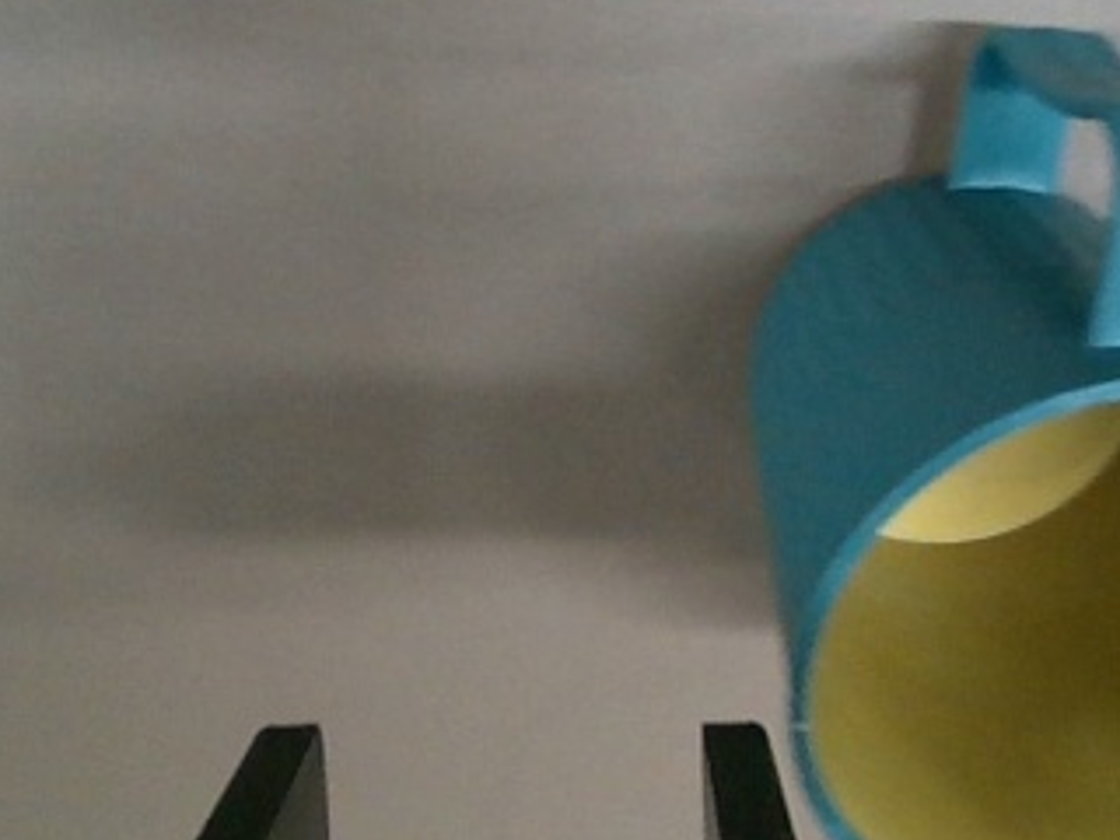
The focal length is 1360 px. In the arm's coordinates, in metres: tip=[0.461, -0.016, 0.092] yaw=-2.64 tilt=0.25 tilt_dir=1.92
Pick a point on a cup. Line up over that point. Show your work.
Cup: pixel (1104, 568)
Going straight down, the gripper lands at: (558, 429)
Error right in the image: about 0.092 m
Error up in the image: about -0.009 m
Image right, in the arm's axes = (cos(yaw), sin(yaw)) = (cos(-2.64), sin(-2.64)) = (-0.877, -0.481)
Image up, in the arm's axes = (-sin(yaw), cos(yaw)) = (0.481, -0.877)
Move = error right * image right + error up * image up = 0.092 * (-0.877, -0.481) + (-0.009) * (0.481, -0.877) = (-0.085, -0.036) m
New position = tip + move = (0.461, -0.016) + (-0.085, -0.036) = (0.376, -0.052) m
Distance to move = sqrt((-0.085)^2 + (-0.036)^2) = 0.092 m
Lined up before moving (within 0.02 m)? 0.092 >= 0.02, so no
